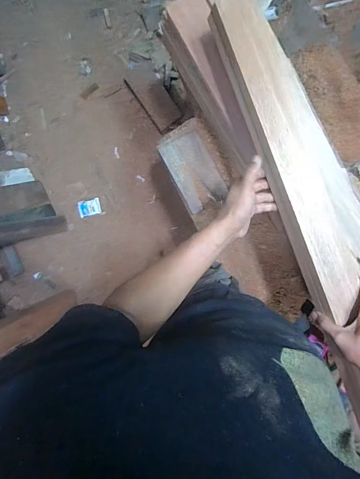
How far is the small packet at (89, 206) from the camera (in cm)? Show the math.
Endpoints: (78, 210), (100, 205)
Actual size ≈ 11.3 cm
Size in the image = sqrt((100 - 78)^2 + (210 - 205)^2) = 23 px
Focal length ≈ 300 px
Distance = focal length * actual size / size in the image = 300 * 11.3 / 23 = 147.4 cm
